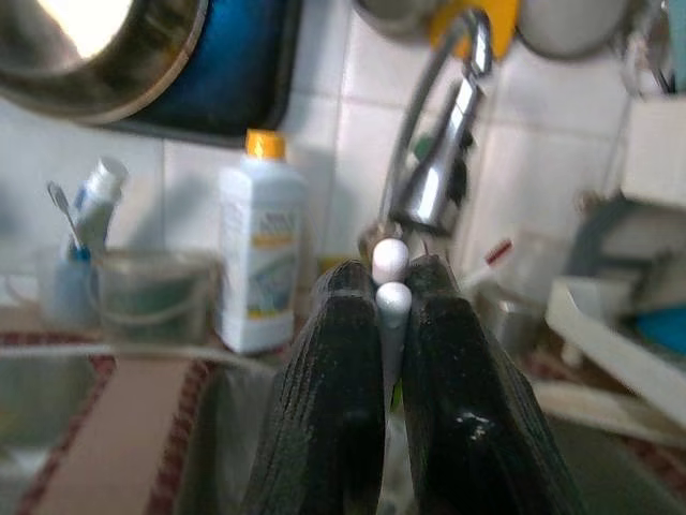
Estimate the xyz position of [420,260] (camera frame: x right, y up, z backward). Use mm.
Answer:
(17, -2, -98)

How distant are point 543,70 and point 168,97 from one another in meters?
0.437

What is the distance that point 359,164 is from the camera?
519mm

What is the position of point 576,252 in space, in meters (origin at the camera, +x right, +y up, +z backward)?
(0.294, -0.004, -0.541)

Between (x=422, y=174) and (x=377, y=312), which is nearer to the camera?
(x=377, y=312)

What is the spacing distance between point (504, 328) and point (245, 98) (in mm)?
403

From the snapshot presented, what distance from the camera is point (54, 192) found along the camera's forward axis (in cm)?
38.0

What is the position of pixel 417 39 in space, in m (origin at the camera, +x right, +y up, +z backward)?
(0.084, 0.240, -0.491)

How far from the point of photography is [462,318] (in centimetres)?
7.0

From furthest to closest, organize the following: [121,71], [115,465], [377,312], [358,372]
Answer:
[121,71] → [115,465] → [377,312] → [358,372]

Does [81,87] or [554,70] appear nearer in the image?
[81,87]

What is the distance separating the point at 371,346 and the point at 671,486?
0.439 meters

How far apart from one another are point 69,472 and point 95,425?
0.151ft

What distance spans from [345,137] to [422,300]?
0.454m

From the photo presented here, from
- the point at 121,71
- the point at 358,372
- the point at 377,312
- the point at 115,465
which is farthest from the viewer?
the point at 121,71

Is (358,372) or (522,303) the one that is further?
(522,303)

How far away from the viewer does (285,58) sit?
0.441 meters

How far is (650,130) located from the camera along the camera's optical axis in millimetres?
422

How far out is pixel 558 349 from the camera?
53.7 cm

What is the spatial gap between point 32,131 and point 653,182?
635 mm

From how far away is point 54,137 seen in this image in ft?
1.485

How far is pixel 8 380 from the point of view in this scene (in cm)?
41.8

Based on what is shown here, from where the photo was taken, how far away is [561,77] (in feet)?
1.750
